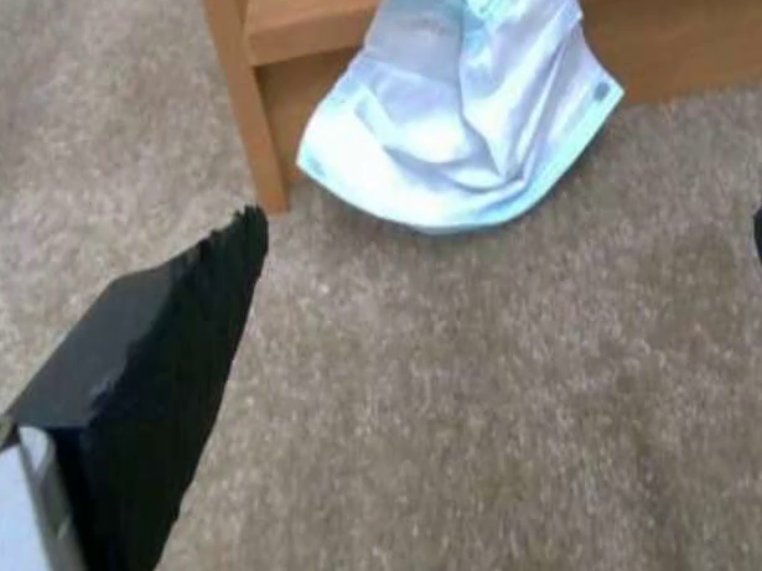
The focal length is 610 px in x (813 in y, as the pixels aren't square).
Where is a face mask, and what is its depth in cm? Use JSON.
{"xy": [476, 91], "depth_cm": 26.6}
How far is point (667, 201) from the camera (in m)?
0.284
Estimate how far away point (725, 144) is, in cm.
30.4
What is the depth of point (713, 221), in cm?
27.5
